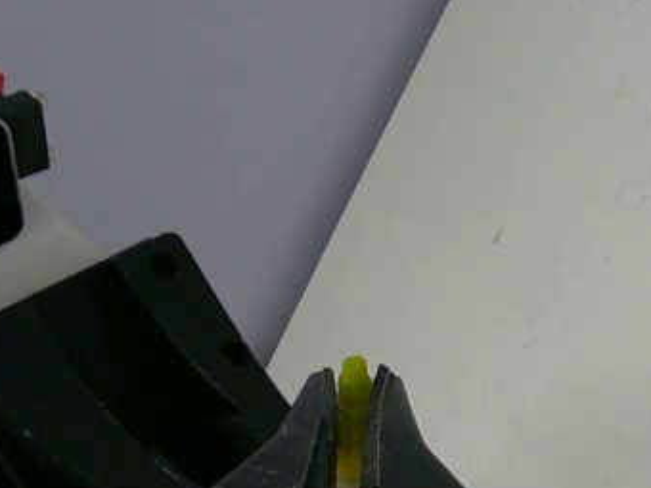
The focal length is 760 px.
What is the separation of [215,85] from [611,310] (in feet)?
1.338

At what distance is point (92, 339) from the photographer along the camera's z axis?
204mm

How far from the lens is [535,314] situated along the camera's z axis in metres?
0.517

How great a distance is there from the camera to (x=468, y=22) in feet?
2.300

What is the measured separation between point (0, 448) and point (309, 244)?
61.5cm

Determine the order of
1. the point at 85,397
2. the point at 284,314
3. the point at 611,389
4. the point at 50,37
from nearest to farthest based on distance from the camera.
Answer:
the point at 85,397 < the point at 611,389 < the point at 50,37 < the point at 284,314

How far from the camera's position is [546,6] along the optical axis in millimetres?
617

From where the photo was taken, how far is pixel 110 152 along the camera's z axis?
678mm

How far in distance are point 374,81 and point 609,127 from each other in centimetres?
29.7

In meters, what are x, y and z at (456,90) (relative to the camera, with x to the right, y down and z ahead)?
(0.118, -0.137, 0.681)

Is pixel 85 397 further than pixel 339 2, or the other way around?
pixel 339 2

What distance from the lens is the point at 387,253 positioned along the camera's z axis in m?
0.684

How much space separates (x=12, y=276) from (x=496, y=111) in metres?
0.486

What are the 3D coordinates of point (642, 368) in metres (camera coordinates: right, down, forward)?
(0.190, 0.074, 0.434)

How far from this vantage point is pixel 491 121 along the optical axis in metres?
0.627

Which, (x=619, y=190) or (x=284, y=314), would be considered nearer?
(x=619, y=190)

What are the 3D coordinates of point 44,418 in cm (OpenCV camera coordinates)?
(-6.5, 4.1, 17.9)

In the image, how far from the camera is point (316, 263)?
0.801 metres

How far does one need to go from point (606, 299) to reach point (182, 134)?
405 millimetres

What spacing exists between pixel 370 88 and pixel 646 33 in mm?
301

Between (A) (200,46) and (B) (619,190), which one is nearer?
(B) (619,190)

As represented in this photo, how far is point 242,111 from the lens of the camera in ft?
2.351

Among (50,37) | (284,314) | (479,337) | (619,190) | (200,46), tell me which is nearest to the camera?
(619,190)
